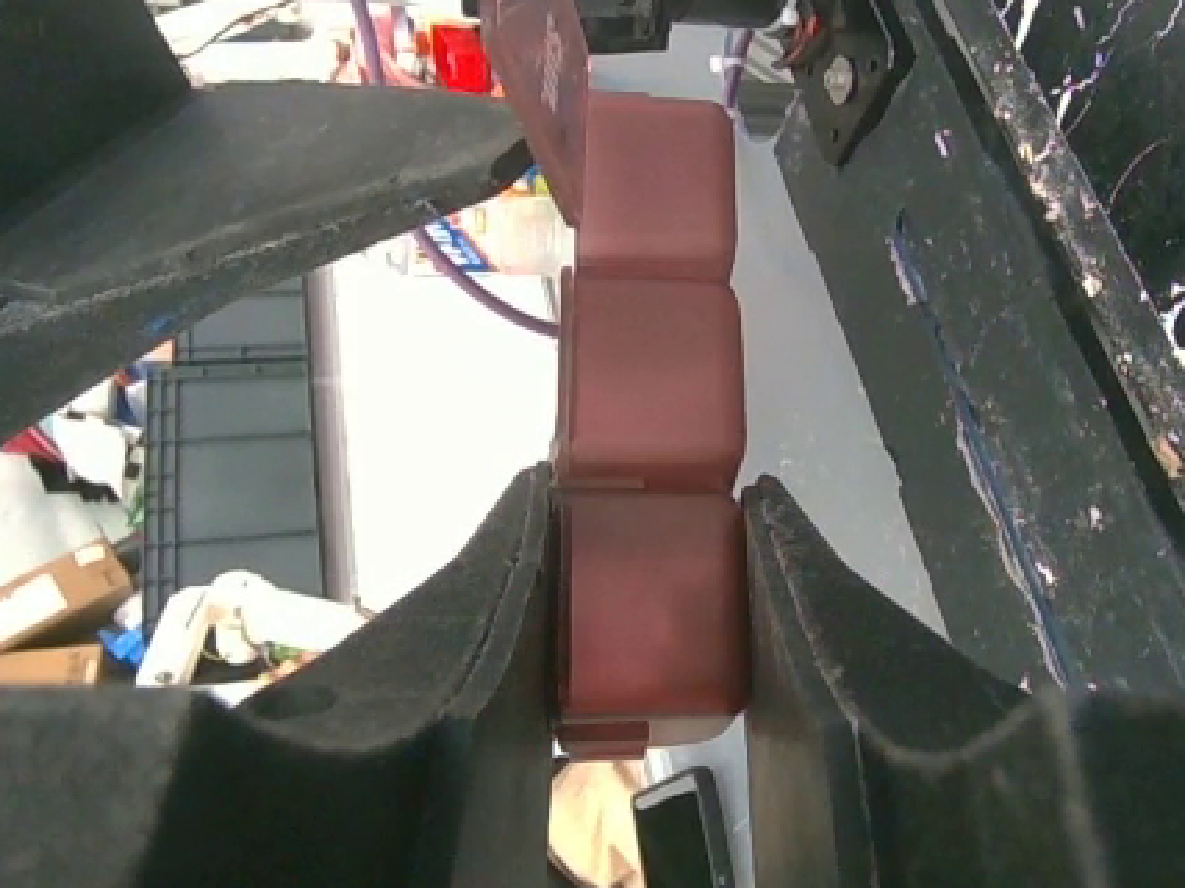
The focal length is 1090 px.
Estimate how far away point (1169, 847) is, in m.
0.031
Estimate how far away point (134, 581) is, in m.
2.282
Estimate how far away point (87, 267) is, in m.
0.127
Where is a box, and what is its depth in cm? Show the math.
Location: (650, 370)
Edges: (649, 486), (654, 281)
Span in pixels = sqrt((654 - 649)^2 + (486 - 281)^2) = 205 px
Actual span: about 2.6 cm
Depth = focal length * actual span / span in pixels = 1090 * 2.6 / 205 = 13.8 cm
